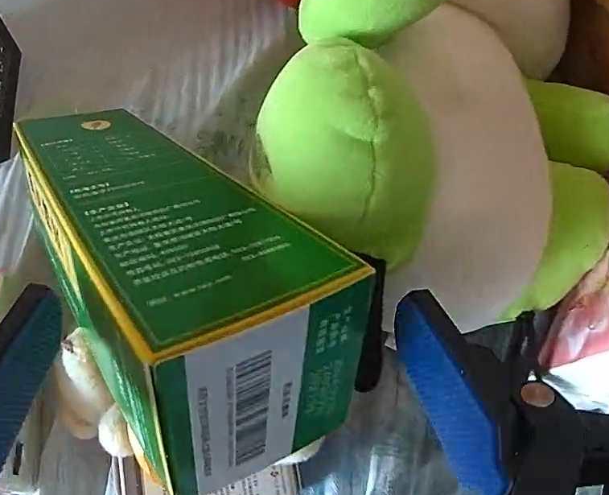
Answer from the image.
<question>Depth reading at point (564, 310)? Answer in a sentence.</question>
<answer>Point (564, 310) sits about 165 millimetres away.</answer>
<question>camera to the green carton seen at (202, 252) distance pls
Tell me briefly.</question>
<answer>Somewhere near 106 millimetres.</answer>
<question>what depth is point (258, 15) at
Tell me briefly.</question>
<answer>About 297 millimetres.</answer>
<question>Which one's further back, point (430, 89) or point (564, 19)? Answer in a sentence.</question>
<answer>It's point (564, 19).</answer>
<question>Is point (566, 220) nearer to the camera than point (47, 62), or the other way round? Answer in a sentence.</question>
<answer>Point (566, 220) is closest.</answer>
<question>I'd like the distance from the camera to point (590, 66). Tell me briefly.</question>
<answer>About 200 millimetres.</answer>
